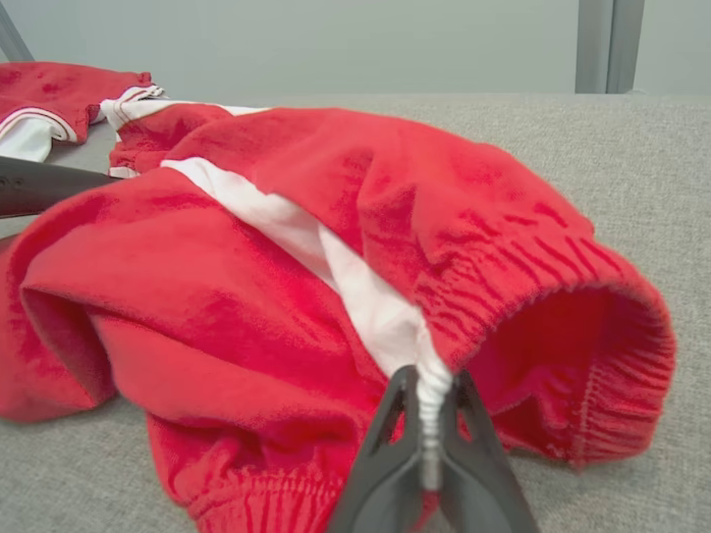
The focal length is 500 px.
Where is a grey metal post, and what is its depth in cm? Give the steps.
Location: (621, 29)
Opposite edges: (577, 32), (639, 34)
Size in the image = sqrt((639 - 577)^2 + (34 - 32)^2) = 62 px
True size ≈ 6.6 cm
Distance from the camera = focal length * true size / size in the image = 500 * 6.6 / 62 = 53.2 cm
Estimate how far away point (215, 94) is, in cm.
77.1
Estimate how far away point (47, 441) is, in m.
0.165
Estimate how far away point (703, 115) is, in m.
0.257
